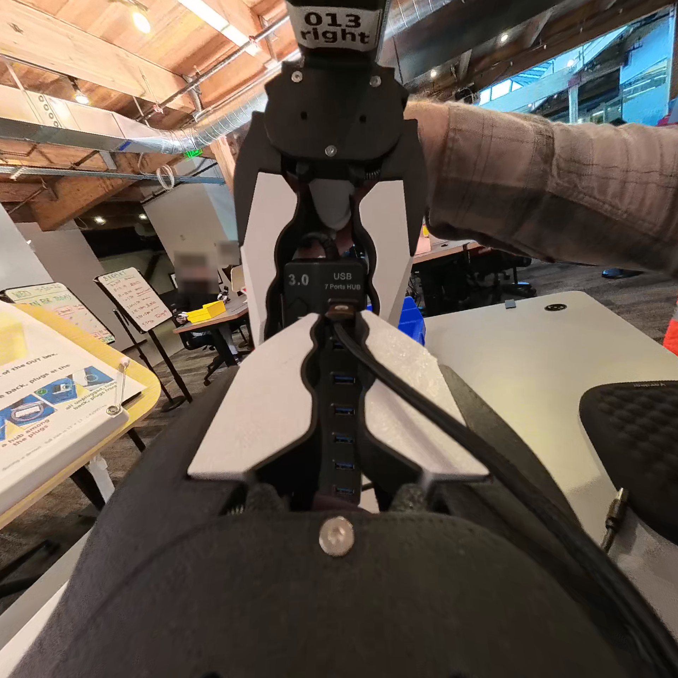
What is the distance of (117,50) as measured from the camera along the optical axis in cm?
290.7

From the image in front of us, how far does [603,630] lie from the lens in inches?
1.65

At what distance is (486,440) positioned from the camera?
0.230 feet

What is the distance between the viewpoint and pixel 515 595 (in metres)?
0.042

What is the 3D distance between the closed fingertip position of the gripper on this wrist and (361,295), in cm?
1.9

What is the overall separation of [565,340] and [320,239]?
474mm

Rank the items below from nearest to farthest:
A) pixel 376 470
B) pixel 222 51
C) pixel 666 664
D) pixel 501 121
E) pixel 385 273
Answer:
pixel 666 664
pixel 376 470
pixel 385 273
pixel 501 121
pixel 222 51

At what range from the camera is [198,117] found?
3867mm

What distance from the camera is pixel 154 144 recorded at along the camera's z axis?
342.2 cm

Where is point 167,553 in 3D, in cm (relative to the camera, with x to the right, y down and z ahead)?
(-2.8, 3.5, 4.7)

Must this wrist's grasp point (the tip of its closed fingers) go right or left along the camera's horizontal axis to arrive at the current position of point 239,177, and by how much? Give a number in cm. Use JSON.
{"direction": "left", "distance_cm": 5.3}

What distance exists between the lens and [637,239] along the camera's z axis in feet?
0.704

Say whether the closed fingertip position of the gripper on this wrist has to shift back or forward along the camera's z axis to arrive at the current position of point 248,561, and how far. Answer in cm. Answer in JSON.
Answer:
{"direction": "back", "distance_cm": 9.7}

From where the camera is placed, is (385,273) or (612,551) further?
(612,551)

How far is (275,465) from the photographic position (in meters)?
0.065

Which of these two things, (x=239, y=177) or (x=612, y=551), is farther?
(x=612, y=551)

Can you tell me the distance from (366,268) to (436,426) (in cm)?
10.0

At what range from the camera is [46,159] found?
152.08 inches

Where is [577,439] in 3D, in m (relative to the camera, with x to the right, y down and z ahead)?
(0.246, 0.104, 0.294)

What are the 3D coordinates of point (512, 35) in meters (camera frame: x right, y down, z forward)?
(2.810, -4.923, 4.614)

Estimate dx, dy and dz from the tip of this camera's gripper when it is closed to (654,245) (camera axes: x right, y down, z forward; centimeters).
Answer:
(23.8, -6.0, 7.2)

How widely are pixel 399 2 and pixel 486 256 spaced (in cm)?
260.6

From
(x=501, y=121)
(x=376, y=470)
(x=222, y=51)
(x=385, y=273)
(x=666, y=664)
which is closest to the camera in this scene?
(x=666, y=664)

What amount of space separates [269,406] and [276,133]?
0.143m

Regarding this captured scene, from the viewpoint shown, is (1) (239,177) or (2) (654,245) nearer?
(1) (239,177)

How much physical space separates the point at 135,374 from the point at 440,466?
394 mm

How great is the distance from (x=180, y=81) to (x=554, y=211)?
516.2cm
